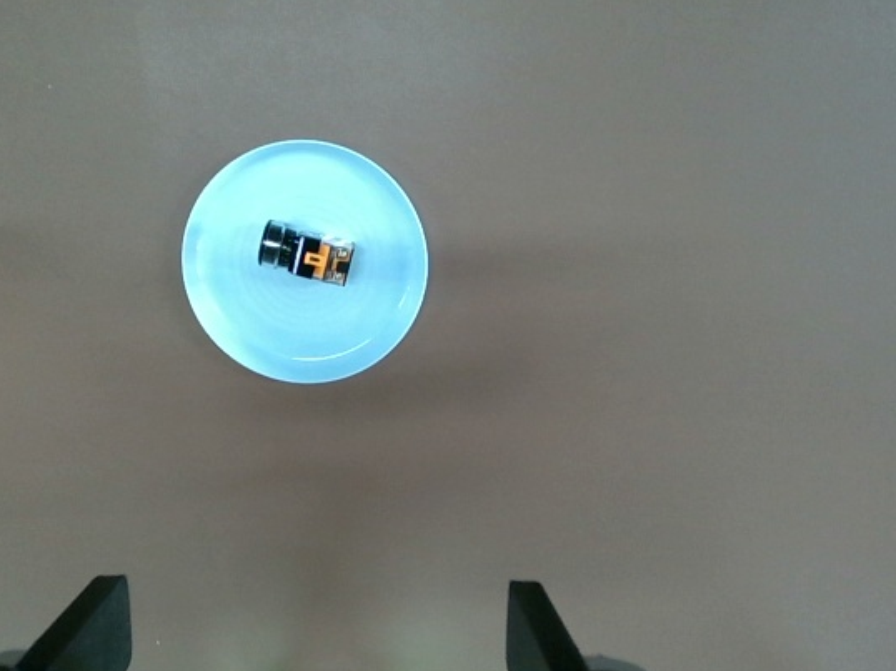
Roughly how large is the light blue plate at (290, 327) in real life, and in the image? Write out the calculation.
True span ≈ 18.4 cm
Edges: (182, 261), (427, 261)
Span in pixels = 427 - 182 = 245 px
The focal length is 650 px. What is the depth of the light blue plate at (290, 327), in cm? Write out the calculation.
Depth = focal length · true span / span in pixels = 650 · 18.4 / 245 = 48.8 cm
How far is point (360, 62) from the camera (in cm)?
45.7
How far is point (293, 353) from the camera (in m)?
0.522
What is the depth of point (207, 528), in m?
0.578
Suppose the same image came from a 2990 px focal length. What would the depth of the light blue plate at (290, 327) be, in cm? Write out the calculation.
Depth = focal length · true span / span in pixels = 2990 · 18.4 / 245 = 224.6 cm
